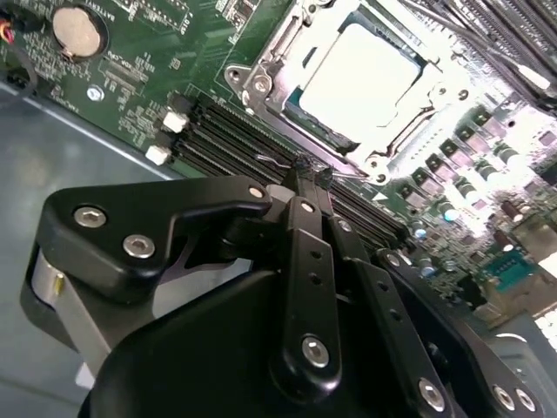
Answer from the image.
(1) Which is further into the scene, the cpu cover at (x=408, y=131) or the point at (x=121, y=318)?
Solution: the cpu cover at (x=408, y=131)
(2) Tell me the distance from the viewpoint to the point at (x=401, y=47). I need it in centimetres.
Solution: 14.9 cm
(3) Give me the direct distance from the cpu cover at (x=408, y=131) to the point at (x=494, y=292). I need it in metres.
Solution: 0.129 m
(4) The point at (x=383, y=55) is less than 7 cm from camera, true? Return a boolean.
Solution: false
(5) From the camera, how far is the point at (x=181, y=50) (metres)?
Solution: 0.157 m
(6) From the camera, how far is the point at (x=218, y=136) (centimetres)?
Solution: 17.5 cm
